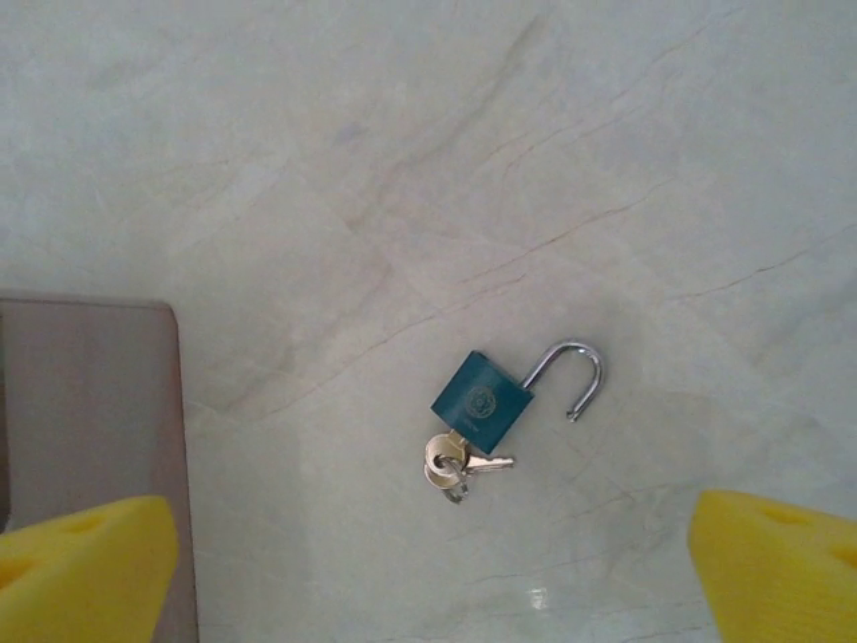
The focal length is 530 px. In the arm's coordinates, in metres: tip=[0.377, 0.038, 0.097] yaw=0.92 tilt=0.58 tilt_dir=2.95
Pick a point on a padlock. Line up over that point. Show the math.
Padlock: at (482, 398)
Spot straight below the gripper: (498, 444)
Gap right in the picture ≈ -0.005 m
Gap up in the picture ≈ 0.014 m
Picture right, in the arm's axes = (cos(yaw), sin(yaw)) = (cos(0.92), sin(0.92)) = (0.606, 0.796)
Picture up, in the arm's axes = (-sin(yaw), cos(yaw)) = (-0.796, 0.606)
Move = gap right × picture right + gap up × picture up = -0.005 × (0.606, 0.796) + 0.014 × (-0.796, 0.606) = (-0.014, 0.005) m
Goal = tip + move = (0.377, 0.038) + (-0.014, 0.005) = (0.363, 0.043) m
Length of the move = √((-0.014)² + 0.005²) = 0.015 m
Already lined up (within 0.02 m)? 0.015 < 0.02, so yes
